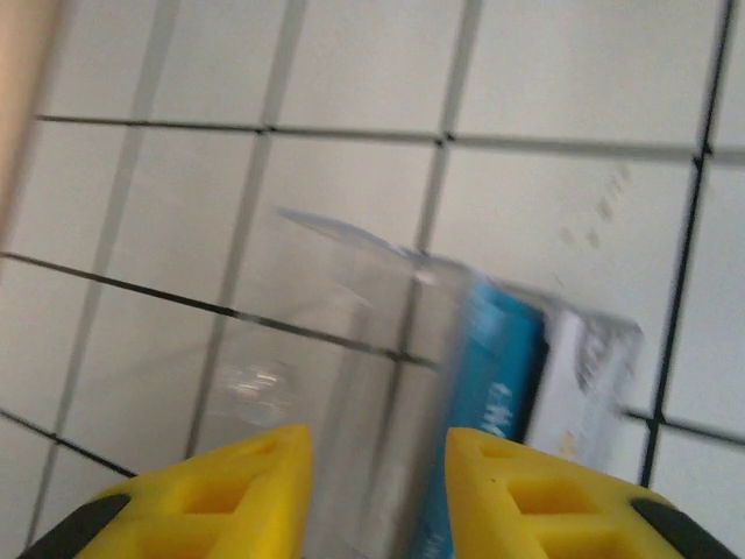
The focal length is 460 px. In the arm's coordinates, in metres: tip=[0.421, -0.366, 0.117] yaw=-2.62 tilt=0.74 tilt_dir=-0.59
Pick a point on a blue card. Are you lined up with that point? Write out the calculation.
Blue card: at (495, 386)
Where the gripper would land, going straight down: (417, 432)
Gap right in the picture: about 0.018 m
Gap up in the picture: about 0.011 m
Picture right, in the arm's axes = (cos(yaw), sin(yaw)) = (cos(-2.62), sin(-2.62)) = (-0.867, -0.498)
Picture up, in the arm's axes = (-sin(yaw), cos(yaw)) = (0.498, -0.867)
Move = gap right * picture right + gap up * picture up = 0.018 * (-0.867, -0.498) + 0.011 * (0.498, -0.867) = (-0.010, -0.019) m
New position = tip + move = (0.421, -0.366) + (-0.010, -0.019) = (0.411, -0.385) m
Distance to move = sqrt((-0.010)^2 + (-0.019)^2) = 0.021 m
Lined up (within 0.02 m)? 0.021 >= 0.02, so no
